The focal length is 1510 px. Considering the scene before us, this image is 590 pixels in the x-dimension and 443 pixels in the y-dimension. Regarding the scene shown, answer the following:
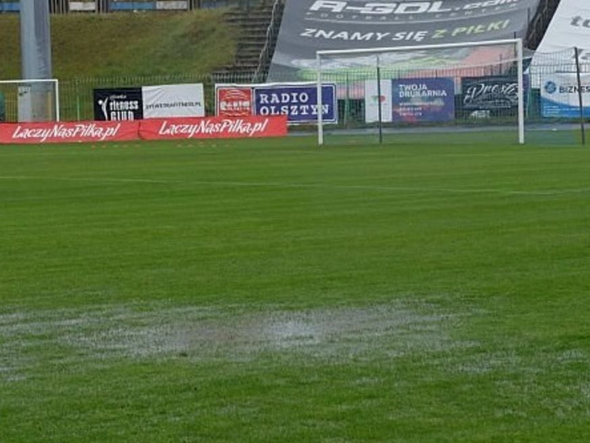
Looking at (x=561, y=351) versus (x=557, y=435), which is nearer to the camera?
(x=557, y=435)

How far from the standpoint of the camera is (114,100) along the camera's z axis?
52.4 m

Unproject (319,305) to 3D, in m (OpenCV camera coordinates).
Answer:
(0.15, 0.52, 9.40)

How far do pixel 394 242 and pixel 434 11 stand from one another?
5612cm

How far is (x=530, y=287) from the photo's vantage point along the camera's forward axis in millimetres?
9925

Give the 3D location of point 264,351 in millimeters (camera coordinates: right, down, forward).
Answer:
(-155, 665, 7783)

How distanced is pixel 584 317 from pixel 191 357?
7.91ft

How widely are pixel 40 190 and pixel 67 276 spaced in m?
10.9

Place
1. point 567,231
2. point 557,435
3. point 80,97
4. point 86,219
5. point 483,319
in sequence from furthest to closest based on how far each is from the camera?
1. point 80,97
2. point 86,219
3. point 567,231
4. point 483,319
5. point 557,435

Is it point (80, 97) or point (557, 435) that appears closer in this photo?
point (557, 435)

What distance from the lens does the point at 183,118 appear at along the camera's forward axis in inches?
1898

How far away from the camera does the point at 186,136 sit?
47.6 m

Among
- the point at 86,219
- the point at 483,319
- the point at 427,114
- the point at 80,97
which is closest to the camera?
the point at 483,319

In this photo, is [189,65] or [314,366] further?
[189,65]

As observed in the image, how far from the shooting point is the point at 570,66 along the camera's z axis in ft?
176

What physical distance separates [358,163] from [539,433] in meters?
21.9

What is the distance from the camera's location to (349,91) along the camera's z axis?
47785 mm

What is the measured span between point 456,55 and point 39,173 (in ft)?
99.8

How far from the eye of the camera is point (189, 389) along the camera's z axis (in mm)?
6839

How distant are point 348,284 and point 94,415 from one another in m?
4.25

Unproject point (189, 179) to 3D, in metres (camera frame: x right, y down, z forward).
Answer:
(-1.65, -0.65, 23.70)

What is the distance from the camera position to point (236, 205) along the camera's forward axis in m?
17.7

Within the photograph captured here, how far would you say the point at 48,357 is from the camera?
7714 mm
